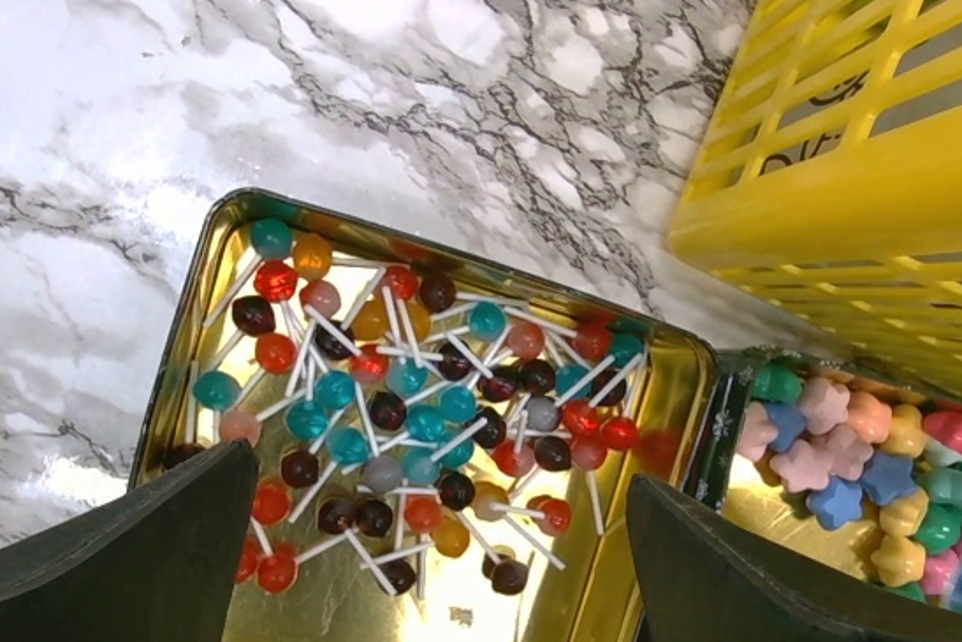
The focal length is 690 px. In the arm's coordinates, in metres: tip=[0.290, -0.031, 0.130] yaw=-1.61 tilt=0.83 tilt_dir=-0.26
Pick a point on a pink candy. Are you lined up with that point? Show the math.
Pink candy: pixel (760, 430)
Spot straight below the gripper: (376, 440)
Error right in the picture ≈ 0.150 m
Error up in the picture ≈ 0.001 m
Picture right, in the arm's axes = (cos(yaw), sin(yaw)) = (cos(-1.61), sin(-1.61)) = (-0.039, -0.999)
Picture up, in the arm's axes = (-sin(yaw), cos(yaw)) = (0.999, -0.039)
Move = error right × picture right + error up × picture up = 0.150 × (-0.039, -0.999) + 0.001 × (0.999, -0.039) = (-0.005, -0.150) m
Goal = tip + move = (0.290, -0.031) + (-0.005, -0.150) = (0.285, -0.181) m
Distance to move = √((-0.005)² + (-0.150)²) = 0.150 m
Lined up (within 0.02 m)? 0.150 ≥ 0.02, so no
